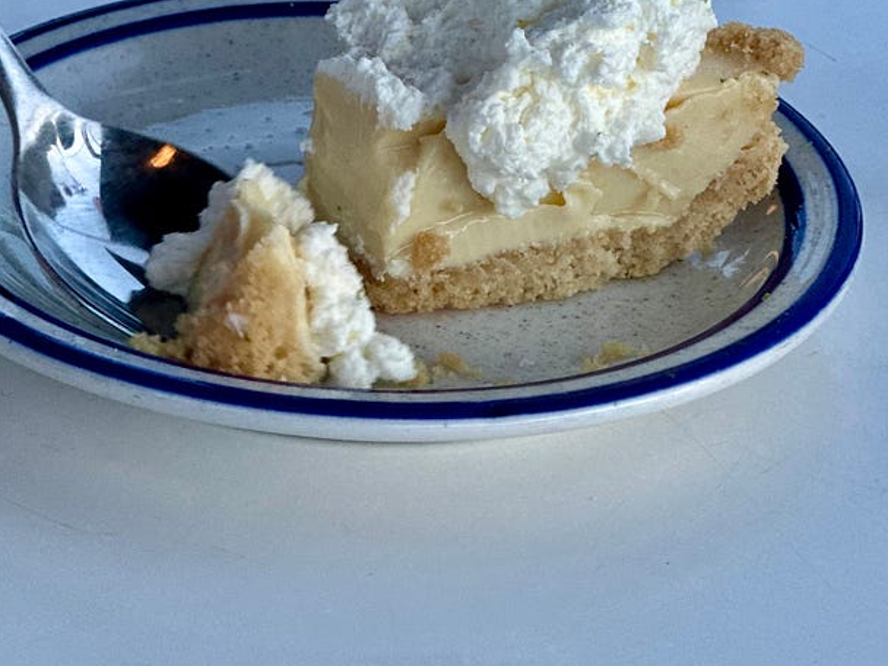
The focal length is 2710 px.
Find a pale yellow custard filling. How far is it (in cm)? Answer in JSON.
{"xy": [468, 231], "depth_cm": 45.5}
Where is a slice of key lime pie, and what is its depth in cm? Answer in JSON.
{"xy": [536, 102], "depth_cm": 44.8}
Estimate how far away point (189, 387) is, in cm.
40.2
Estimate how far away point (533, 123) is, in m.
0.45
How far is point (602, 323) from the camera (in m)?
0.45
